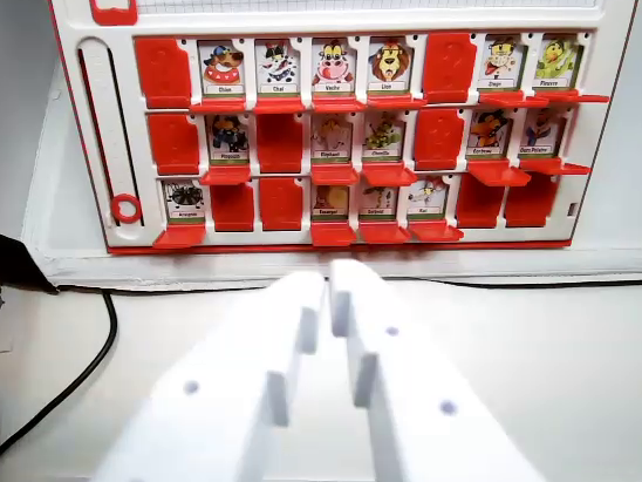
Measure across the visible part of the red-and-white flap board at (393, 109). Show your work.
Physical span: about 31.0 cm
Opposite edges: (74, 109), (607, 109)
Span in pixels = 607 - 74 = 533 px
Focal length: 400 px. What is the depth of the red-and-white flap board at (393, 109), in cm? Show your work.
Depth = focal length * physical span / span in pixels = 400 * 31.0 / 533 = 23.3 cm
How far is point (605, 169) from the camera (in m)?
0.303
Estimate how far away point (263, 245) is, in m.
0.276
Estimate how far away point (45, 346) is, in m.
0.270
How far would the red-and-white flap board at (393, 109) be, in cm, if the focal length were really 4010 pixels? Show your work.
Depth = focal length * physical span / span in pixels = 4010 * 31.0 / 533 = 233.2 cm
